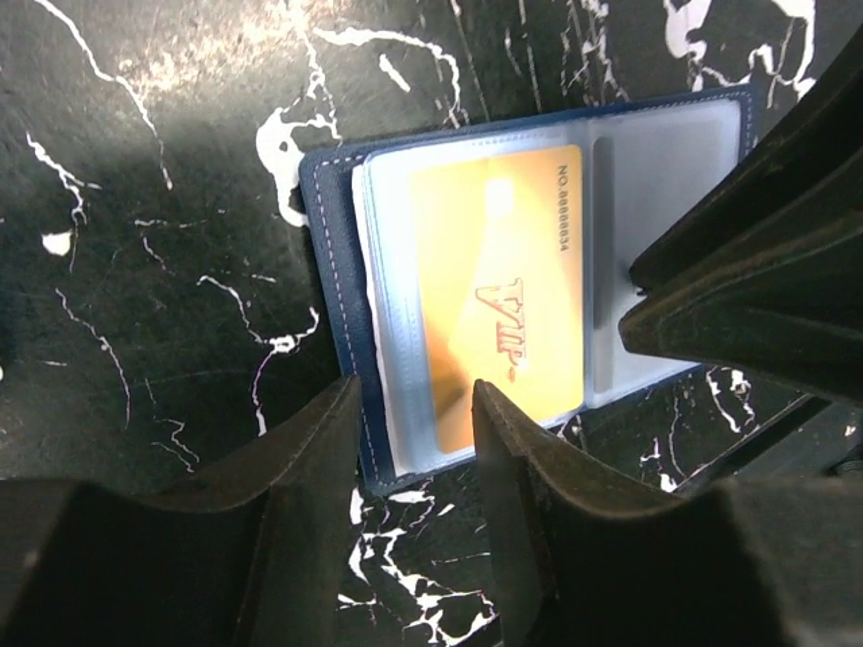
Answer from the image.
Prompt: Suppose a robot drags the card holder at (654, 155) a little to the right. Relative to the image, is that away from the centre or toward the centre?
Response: Away from the centre

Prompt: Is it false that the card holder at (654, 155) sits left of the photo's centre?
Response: Yes

